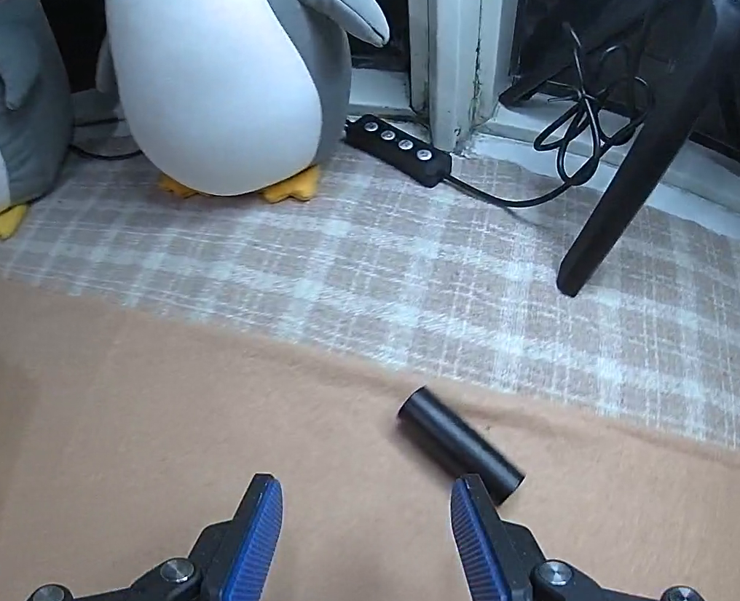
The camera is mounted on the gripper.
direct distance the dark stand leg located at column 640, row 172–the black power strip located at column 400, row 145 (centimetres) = 13.8
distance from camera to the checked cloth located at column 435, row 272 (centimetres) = 21.4
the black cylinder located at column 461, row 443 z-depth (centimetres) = 15.1
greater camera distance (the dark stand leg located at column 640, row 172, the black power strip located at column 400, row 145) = black power strip
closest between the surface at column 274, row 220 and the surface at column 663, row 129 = surface at column 663, row 129
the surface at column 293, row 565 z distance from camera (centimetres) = 14.3
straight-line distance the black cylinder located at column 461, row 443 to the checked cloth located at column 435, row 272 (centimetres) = 8.9
